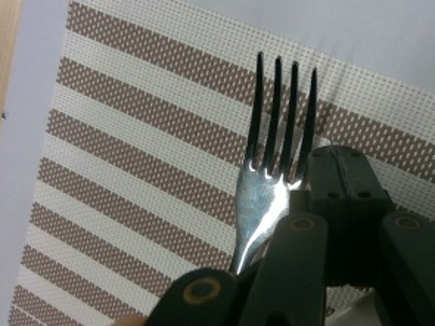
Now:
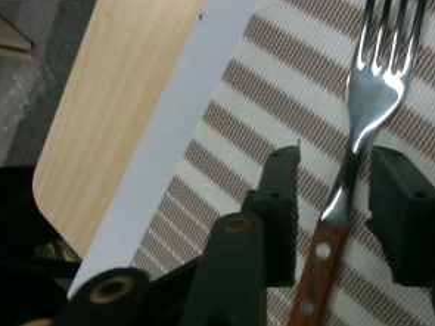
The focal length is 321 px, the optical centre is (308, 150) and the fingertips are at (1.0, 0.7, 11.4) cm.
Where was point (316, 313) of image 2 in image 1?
out of view
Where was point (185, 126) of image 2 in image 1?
[16, 232]
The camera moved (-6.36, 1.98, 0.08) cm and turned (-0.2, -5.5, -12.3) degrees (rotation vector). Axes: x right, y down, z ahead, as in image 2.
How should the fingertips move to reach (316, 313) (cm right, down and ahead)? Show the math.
Match in image 1: out of view, so can't triangulate
Depth by eye ≈ 13.5 cm
Right of the camera = (x − centre x) × depth / focal length = (316 − 308) × 13.5 / 321 = 0.3 cm
Down from the camera = (y − centre y) × depth / focal length = (313 − 150) × 13.5 / 321 = 6.9 cm
From the fingertips = (right, down, depth) − fingertips = (0.3, 6.9, 13.5) − (1.0, 0.7, 11.4) = (-0.7, 6.2, 2.1) cm
Between the fingers? no
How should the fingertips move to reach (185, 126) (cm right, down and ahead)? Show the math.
Match in image 1: (16, 232)
Lens distortion: small
Without the rotation = (16, 232) rotated by (0.2, 5.5, 12.3) degrees = (58, 169)
Shift in x = 58 − 185 = -127 px
Pixels from centre = 58 − 308 = -250 px
Depth = (focal length × move right − pixels from centre × move ahead) / shift = (321 × (-6.36) − (-250) × 0.08) / (-127) = (-2041.56 − (-20)) / (-127) = -2021.56 / (-127) = 15.9 cm
Right of the camera = (x − centre x) × depth / focal length = (185 − 308) × 15.9 / 321 = -6.1 cm
Down from the camera = (y − centre y) × depth / focal length = (126 − 150) × 15.9 / 321 = -1.2 cm
From the fingertips = (right, down, depth) − fingertips = (-6.1, -1.2, 15.9) − (1.0, 0.7, 11.4) = (-7.1, -1.9, 4.5) cm
Between the fingers? no
